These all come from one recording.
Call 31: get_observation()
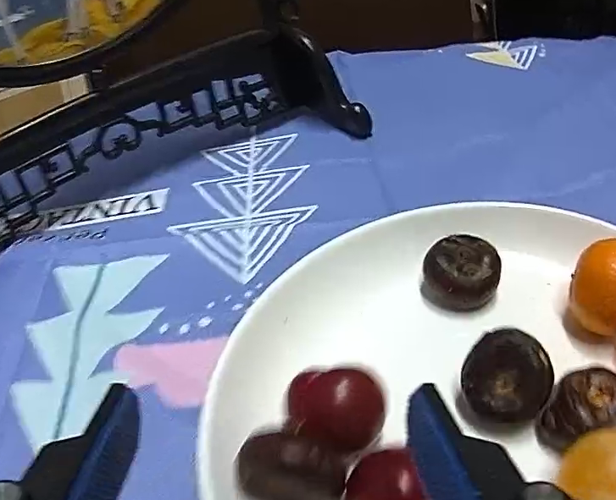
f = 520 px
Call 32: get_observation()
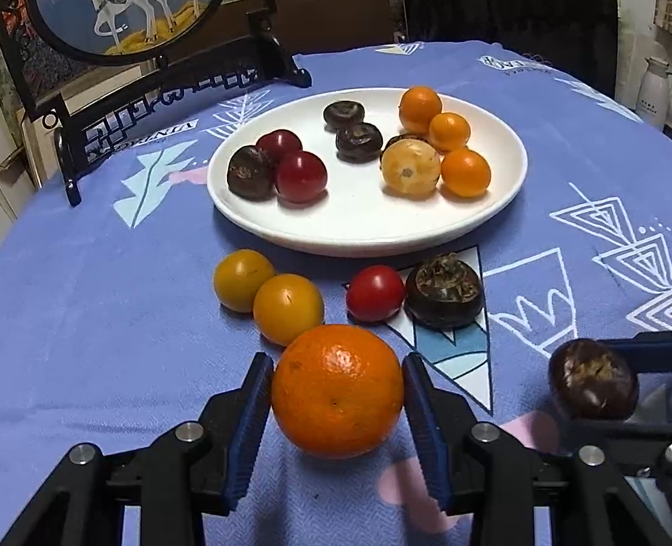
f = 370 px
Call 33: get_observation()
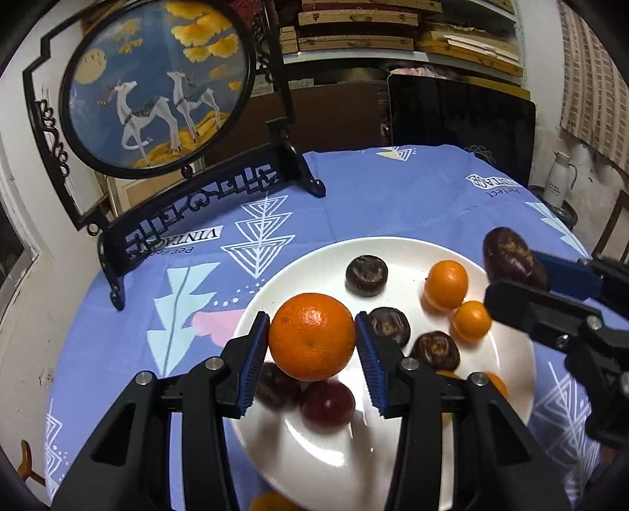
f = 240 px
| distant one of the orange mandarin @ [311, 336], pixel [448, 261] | pixel [448, 261] |
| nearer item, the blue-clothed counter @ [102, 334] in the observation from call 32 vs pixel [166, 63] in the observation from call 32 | the blue-clothed counter @ [102, 334] in the observation from call 32 |
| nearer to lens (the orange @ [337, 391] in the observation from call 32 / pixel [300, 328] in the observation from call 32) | the orange @ [337, 391] in the observation from call 32 |
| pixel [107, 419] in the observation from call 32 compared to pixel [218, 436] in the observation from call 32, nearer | pixel [218, 436] in the observation from call 32 |
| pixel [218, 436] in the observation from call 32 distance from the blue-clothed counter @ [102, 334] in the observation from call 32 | 192 millimetres |
